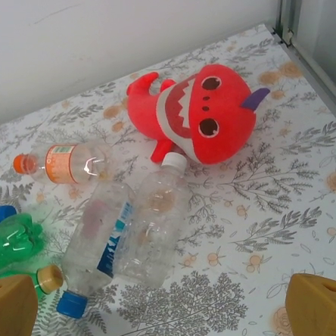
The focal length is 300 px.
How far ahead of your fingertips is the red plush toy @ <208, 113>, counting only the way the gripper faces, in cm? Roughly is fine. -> 28 cm.
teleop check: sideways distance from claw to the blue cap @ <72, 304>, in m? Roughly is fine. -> 0.10 m left.
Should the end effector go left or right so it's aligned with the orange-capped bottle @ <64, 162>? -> Left.
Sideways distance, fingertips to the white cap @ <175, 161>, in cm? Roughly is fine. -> 2 cm right.
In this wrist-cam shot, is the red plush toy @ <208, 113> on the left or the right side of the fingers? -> Right.
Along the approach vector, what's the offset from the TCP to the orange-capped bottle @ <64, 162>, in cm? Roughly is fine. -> 31 cm.
